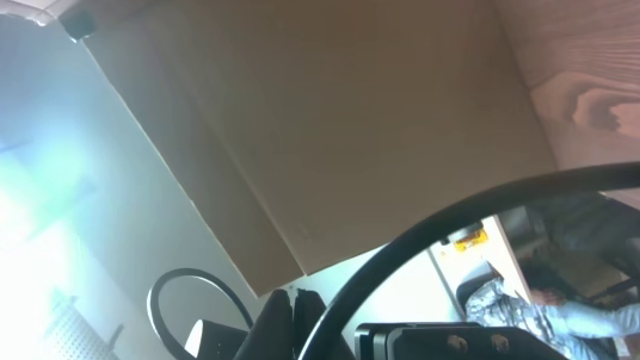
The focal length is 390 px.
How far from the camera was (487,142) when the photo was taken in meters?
0.788

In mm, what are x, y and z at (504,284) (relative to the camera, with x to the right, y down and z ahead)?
(1094, 619, 2382)

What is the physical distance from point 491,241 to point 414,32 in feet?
6.070

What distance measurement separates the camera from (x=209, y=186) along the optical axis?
74.5cm

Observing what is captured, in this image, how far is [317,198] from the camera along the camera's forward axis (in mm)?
779

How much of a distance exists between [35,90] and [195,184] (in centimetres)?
108.9

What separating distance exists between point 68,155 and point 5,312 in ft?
2.023

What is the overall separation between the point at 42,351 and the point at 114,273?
496mm

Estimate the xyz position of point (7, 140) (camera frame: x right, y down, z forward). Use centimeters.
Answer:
(-117.1, -14.9, 136.9)

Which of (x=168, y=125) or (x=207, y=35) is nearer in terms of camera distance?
(x=207, y=35)

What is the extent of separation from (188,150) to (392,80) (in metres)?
0.407

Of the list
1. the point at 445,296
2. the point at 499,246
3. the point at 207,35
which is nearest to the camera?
the point at 207,35

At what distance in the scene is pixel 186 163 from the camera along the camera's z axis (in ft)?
2.382

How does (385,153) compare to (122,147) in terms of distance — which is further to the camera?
(122,147)

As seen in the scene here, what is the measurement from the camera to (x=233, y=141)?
722 millimetres

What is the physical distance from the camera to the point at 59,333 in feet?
3.926

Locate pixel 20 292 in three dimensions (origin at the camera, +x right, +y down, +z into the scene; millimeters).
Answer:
(-899, 340, 1115)

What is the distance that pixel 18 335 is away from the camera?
3.491 feet

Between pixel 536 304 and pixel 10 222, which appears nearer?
pixel 10 222

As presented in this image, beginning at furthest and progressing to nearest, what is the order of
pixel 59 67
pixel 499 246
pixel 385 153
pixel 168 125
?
pixel 499 246, pixel 59 67, pixel 385 153, pixel 168 125

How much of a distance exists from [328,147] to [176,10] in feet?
1.199

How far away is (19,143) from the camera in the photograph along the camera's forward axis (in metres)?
1.397

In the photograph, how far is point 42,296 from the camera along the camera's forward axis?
1173mm
